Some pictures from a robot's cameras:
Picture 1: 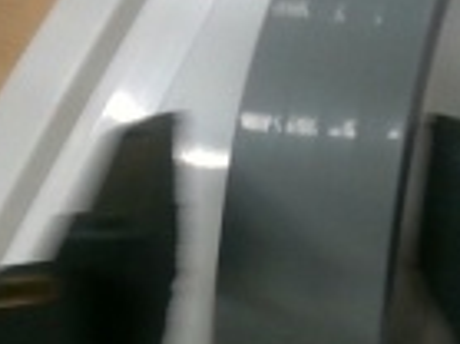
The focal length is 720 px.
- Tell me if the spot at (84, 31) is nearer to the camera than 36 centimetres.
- yes
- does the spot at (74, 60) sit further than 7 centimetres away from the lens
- yes
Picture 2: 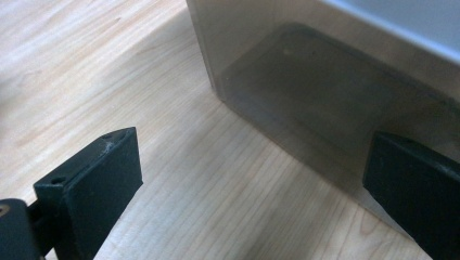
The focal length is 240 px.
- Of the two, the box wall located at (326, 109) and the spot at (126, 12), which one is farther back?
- the spot at (126, 12)
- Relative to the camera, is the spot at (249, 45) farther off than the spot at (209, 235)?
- no
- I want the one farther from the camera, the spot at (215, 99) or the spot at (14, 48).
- the spot at (14, 48)
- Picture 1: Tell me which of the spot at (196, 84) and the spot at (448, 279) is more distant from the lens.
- the spot at (196, 84)
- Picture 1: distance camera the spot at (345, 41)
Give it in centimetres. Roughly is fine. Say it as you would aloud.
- nine centimetres
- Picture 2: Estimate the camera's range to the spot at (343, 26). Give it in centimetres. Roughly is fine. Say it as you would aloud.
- seven centimetres
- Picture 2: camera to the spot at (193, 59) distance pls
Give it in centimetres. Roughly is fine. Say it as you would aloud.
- twenty-one centimetres
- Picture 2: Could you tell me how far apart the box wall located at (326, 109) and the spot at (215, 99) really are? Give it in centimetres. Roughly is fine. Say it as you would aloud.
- eleven centimetres
